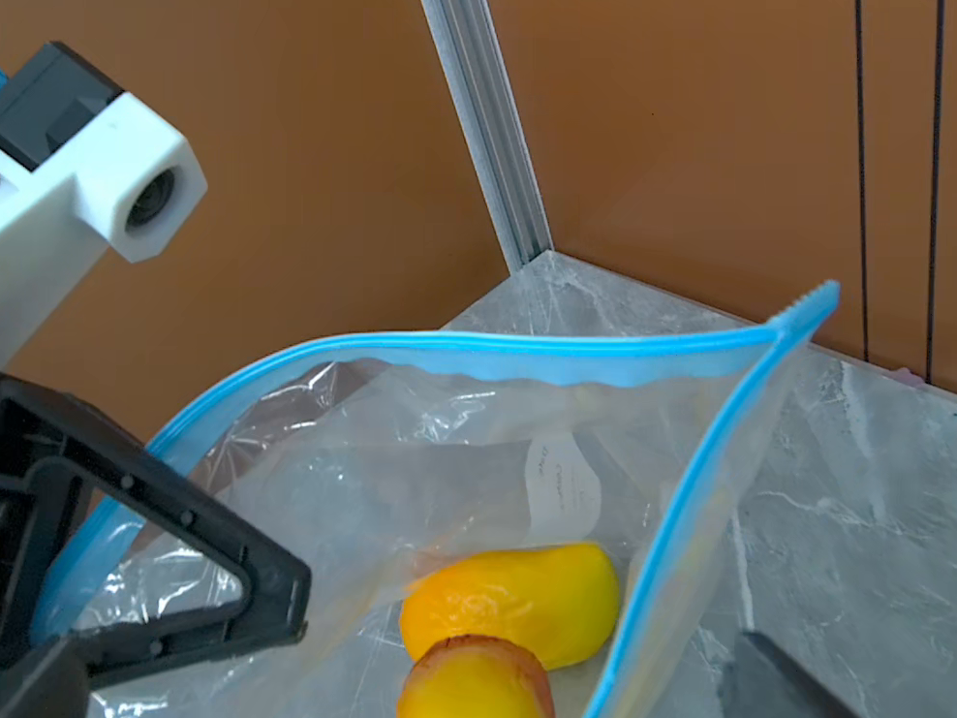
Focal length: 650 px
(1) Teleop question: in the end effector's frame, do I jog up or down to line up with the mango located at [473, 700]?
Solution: Down.
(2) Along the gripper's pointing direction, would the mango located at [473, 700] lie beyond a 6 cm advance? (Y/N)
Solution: Y.
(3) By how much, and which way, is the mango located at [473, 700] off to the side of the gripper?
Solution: Right 23 mm.
